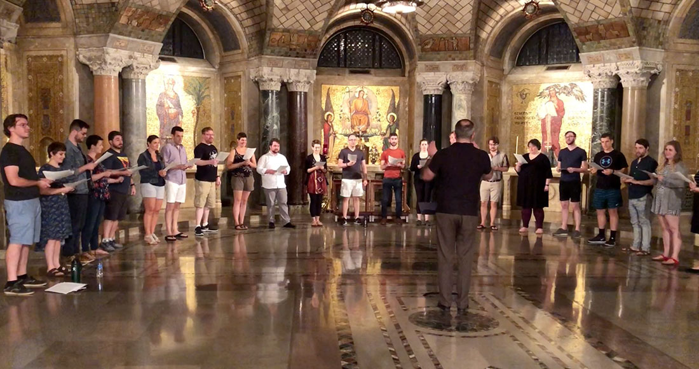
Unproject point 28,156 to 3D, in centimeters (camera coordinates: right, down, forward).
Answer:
(-297, -26, 602)

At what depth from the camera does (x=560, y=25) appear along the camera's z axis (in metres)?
15.5

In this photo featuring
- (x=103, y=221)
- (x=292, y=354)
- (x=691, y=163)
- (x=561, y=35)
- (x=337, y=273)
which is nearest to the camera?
(x=292, y=354)

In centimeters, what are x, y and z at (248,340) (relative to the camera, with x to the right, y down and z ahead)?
(-73, 113, 473)

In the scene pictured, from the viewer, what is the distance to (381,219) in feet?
39.3

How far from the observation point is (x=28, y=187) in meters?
5.97

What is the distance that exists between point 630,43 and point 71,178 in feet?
34.4

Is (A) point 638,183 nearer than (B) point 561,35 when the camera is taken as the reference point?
Yes

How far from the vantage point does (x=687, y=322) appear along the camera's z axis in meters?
5.37

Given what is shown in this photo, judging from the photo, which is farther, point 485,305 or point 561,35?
point 561,35

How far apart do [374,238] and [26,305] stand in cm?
540

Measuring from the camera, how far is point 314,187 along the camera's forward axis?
450 inches

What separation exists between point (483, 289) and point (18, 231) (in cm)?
448

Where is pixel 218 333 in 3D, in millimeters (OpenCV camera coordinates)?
(-987, 1121, 4879)

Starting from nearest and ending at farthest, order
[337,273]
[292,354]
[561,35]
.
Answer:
[292,354], [337,273], [561,35]

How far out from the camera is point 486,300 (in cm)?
607

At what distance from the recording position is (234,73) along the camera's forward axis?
14.8 meters

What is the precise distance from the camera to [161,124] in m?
14.5

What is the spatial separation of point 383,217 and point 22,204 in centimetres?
686

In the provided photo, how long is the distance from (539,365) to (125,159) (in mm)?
6088

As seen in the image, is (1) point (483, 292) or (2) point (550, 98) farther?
(2) point (550, 98)

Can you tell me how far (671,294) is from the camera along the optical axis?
21.0 feet

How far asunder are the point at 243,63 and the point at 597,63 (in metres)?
7.54
